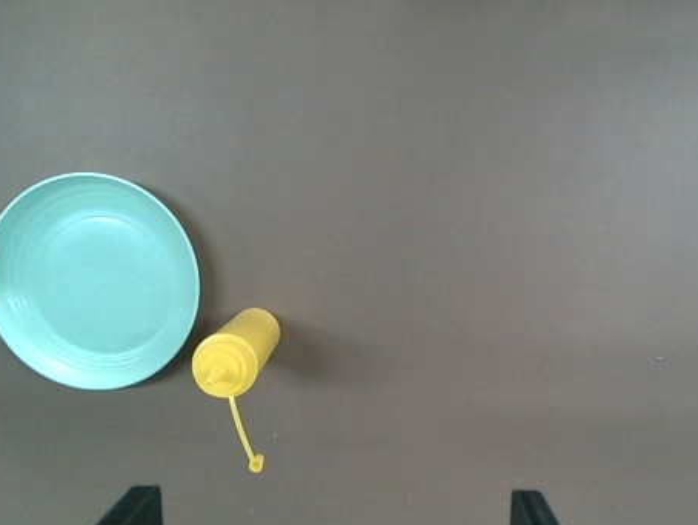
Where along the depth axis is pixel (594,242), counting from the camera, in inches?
21.6 inches
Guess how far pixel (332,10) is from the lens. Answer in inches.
21.5 inches
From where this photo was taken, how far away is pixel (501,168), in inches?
21.6 inches
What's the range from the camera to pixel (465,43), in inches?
21.3 inches
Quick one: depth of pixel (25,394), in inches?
23.5 inches
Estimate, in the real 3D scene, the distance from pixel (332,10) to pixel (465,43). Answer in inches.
4.9 inches
